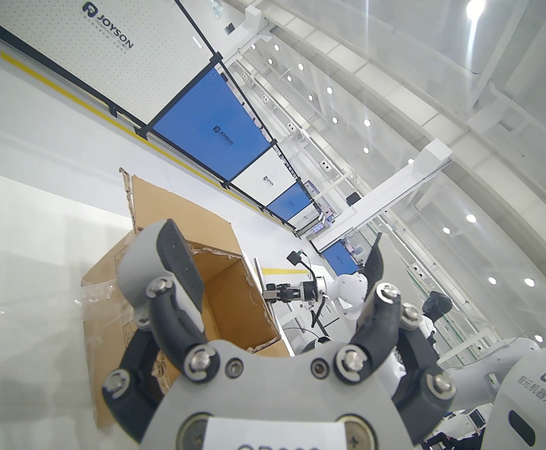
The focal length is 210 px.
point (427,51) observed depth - 135.5 inches
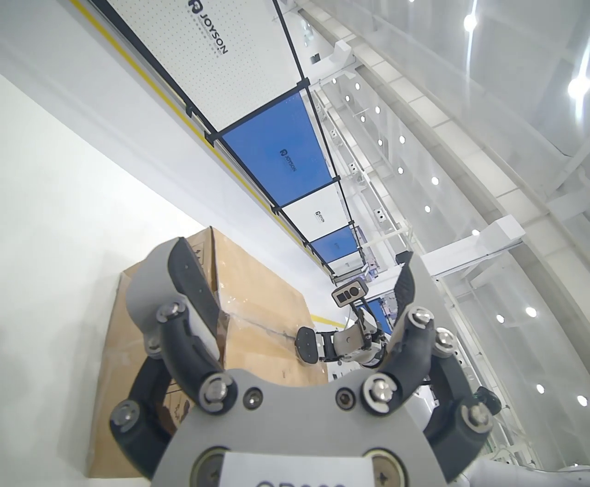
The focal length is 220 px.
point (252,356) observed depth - 9.6 inches
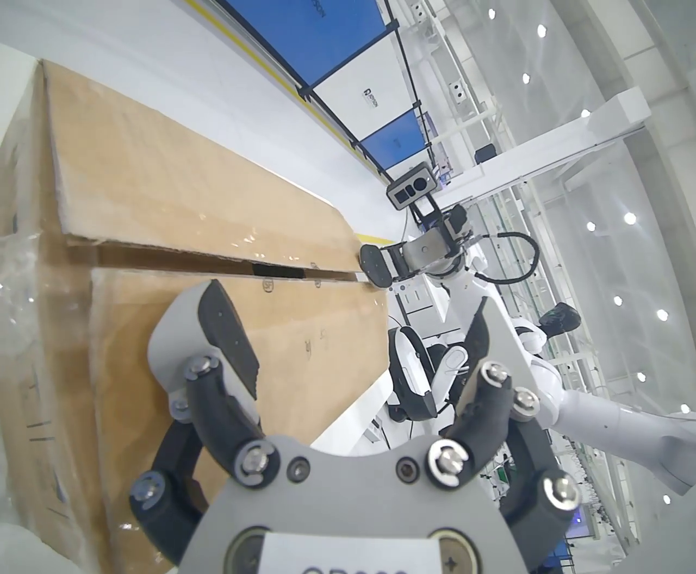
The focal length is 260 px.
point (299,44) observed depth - 85.6 inches
